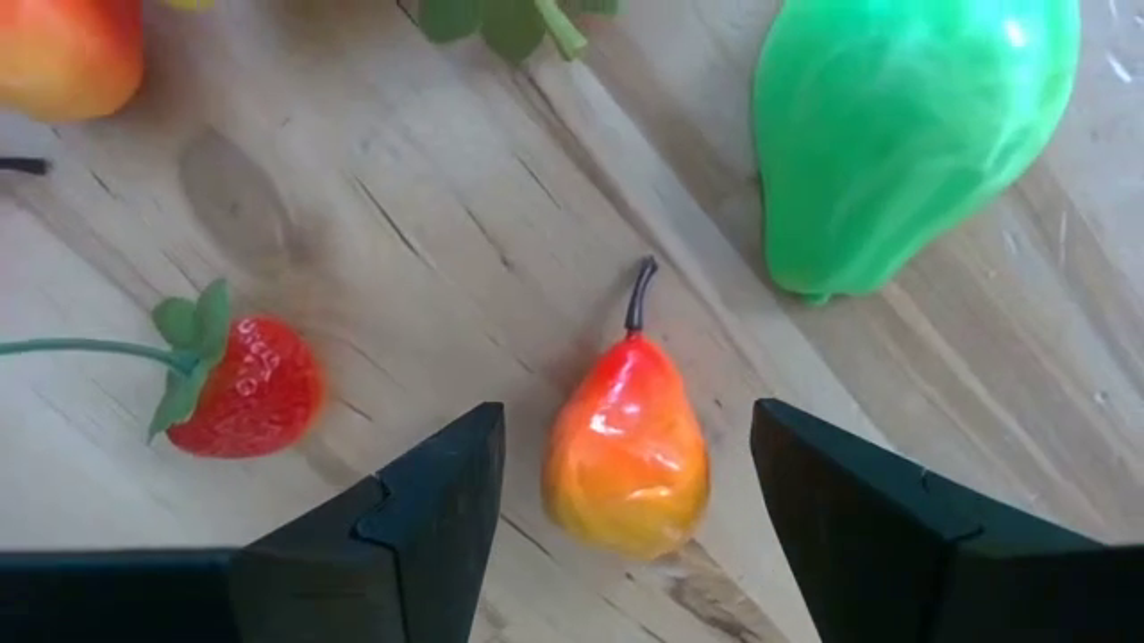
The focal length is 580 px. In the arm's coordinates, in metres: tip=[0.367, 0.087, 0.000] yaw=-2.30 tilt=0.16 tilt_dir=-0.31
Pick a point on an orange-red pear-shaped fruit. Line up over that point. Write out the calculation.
Orange-red pear-shaped fruit: pixel (626, 467)
Spot straight below the gripper: (639, 418)
Error right in the image ≈ -0.002 m
Error up in the image ≈ -0.002 m
Image right, in the arm's axes = (cos(yaw), sin(yaw)) = (cos(-2.30), sin(-2.30)) = (-0.666, -0.746)
Image up, in the arm's axes = (-sin(yaw), cos(yaw)) = (0.746, -0.666)
Move = error right × image right + error up × image up = -0.002 × (-0.666, -0.746) + (-0.002) × (0.746, -0.666) = (0.000, 0.003) m
New position = tip + move = (0.367, 0.087) + (0.000, 0.003) = (0.367, 0.090) m
Length of the move = √(0.000² + 0.003²) = 0.003 m
Lined up to begin with (within 0.02 m)? 0.003 < 0.02, so yes
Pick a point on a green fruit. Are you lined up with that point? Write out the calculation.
Green fruit: pixel (916, 88)
Spot straight below the gripper: (639, 418)
Error right in the image ≈ 0.039 m
Error up in the image ≈ 0.057 m
Image right, in the arm's axes = (cos(yaw), sin(yaw)) = (cos(-2.30), sin(-2.30)) = (-0.666, -0.746)
Image up, in the arm's axes = (-sin(yaw), cos(yaw)) = (0.746, -0.666)
Move = error right × image right + error up × image up = 0.039 × (-0.666, -0.746) + 0.057 × (0.746, -0.666) = (0.017, -0.067) m
New position = tip + move = (0.367, 0.087) + (0.017, -0.067) = (0.384, 0.020) m
Length of the move = √(0.017² + (-0.067)²) = 0.069 m
Lined up (within 0.02 m)? 0.069 ≥ 0.02, so no
